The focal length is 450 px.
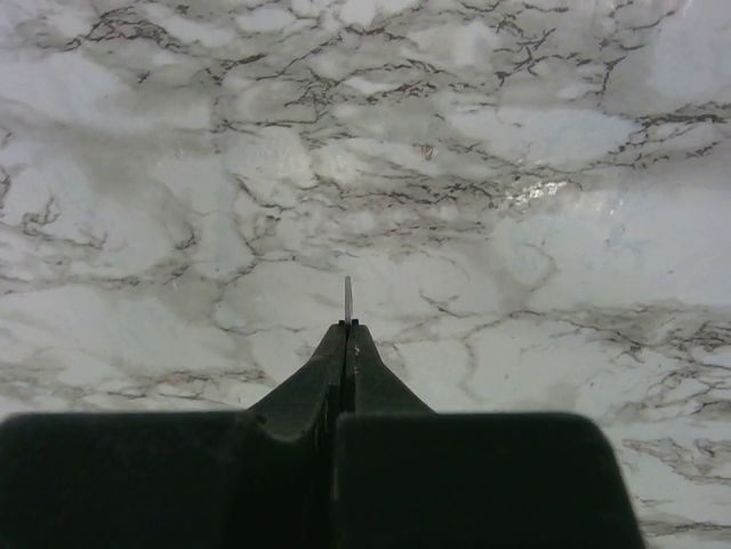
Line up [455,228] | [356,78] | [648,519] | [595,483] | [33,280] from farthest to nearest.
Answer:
[648,519] > [33,280] > [455,228] > [356,78] > [595,483]

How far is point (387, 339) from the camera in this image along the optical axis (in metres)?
0.263

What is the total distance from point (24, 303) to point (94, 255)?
74mm

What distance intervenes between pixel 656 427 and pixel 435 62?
25.2 cm

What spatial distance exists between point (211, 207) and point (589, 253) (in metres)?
0.192

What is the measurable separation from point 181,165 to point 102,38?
2.40 inches

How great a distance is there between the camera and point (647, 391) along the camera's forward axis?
26.1 cm

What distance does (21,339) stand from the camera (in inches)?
11.94

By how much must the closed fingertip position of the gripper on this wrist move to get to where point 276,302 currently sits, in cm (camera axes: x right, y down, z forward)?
(-4.7, -0.5, 11.0)

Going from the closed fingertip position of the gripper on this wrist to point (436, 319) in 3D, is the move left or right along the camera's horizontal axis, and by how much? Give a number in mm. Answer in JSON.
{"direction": "right", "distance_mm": 44}

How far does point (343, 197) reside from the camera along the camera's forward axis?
22.0 cm

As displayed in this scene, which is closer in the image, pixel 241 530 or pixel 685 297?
pixel 241 530

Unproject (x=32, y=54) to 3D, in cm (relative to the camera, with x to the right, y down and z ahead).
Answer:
(-15.3, -10.1, 20.2)

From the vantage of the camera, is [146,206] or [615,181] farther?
[146,206]

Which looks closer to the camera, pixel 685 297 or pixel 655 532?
pixel 685 297

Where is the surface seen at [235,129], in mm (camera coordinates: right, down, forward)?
(-62, -69, 209)

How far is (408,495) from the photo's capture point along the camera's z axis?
1.19 inches

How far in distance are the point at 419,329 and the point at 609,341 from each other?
0.341 ft

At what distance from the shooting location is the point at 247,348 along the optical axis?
0.281 metres

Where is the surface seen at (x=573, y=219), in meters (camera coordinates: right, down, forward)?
(0.097, -0.027, 0.211)

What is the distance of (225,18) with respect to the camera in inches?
7.27

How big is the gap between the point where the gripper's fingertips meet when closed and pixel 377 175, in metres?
0.093

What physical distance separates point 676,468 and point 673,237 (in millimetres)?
175

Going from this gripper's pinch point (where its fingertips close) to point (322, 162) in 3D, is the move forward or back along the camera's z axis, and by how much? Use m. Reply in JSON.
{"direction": "forward", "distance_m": 0.063}

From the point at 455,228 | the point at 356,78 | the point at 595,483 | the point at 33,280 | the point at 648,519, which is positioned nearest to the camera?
the point at 595,483

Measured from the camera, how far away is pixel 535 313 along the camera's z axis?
242mm

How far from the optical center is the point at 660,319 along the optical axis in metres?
0.234
